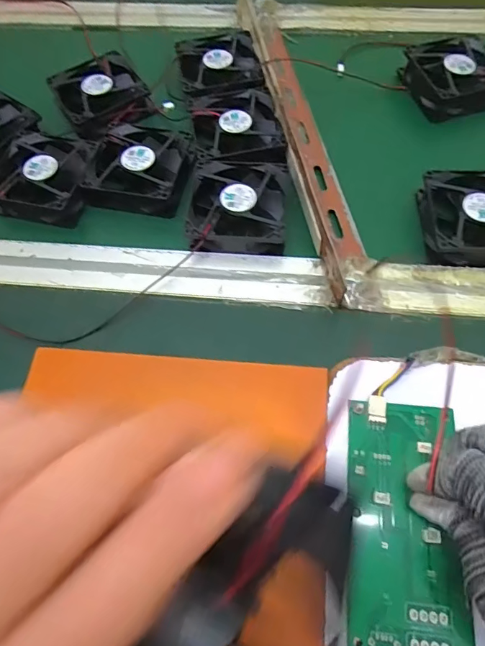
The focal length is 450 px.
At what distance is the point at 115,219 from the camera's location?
0.42 meters

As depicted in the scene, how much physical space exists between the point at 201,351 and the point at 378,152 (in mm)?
299

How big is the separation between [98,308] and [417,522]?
25.6 cm

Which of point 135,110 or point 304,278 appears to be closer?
point 304,278

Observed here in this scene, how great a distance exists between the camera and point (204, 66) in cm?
44.1

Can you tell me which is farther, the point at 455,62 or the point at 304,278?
the point at 455,62

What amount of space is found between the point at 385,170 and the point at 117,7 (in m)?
0.36

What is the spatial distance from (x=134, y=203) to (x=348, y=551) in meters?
0.31

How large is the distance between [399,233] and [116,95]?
0.32 metres

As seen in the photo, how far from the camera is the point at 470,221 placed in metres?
0.35

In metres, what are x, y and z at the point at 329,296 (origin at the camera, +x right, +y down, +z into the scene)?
(0.067, -0.020, 0.345)

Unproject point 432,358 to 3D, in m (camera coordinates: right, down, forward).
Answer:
(0.126, 0.024, 0.298)

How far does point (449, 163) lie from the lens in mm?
457

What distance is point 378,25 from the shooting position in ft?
1.62

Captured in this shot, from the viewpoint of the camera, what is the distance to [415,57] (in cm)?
43.8

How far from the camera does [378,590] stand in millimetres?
245

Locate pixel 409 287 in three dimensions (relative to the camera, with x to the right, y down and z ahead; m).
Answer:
(0.128, -0.027, 0.344)

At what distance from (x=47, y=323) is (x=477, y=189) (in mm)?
352

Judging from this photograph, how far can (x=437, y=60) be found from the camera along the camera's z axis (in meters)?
0.44

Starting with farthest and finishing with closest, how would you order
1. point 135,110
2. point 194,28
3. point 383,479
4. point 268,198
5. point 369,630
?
point 194,28 > point 135,110 > point 268,198 > point 383,479 > point 369,630

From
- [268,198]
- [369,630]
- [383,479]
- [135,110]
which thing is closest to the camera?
[369,630]

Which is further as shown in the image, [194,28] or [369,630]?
[194,28]

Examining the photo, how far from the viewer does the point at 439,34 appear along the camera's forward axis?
48.2 cm
